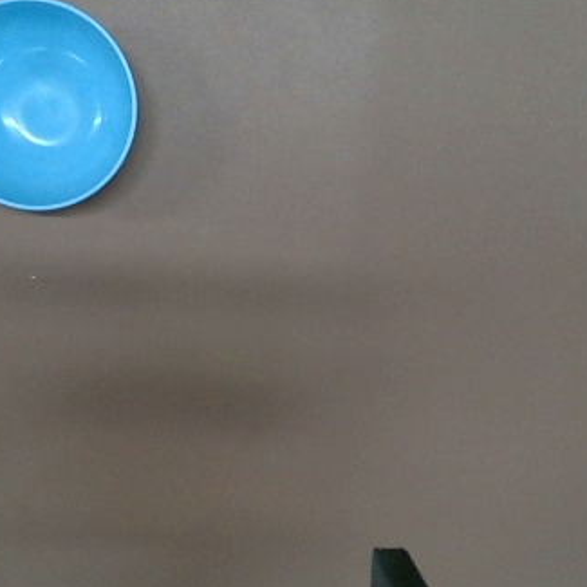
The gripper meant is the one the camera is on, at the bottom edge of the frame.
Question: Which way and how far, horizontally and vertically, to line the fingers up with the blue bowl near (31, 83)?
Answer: 11.7 centimetres to the left, 18.4 centimetres up

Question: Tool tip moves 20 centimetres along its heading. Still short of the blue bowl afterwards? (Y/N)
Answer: Y

